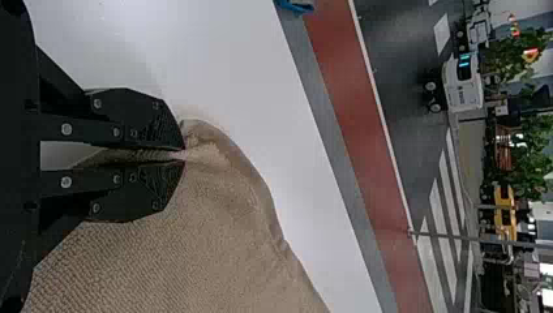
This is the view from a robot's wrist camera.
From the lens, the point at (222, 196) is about 229 mm away.
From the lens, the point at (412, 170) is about 3410 mm away.
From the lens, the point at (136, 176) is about 149 mm away.
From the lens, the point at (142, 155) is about 176 mm away.
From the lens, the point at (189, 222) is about 206 mm away.
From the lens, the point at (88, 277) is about 155 mm away.
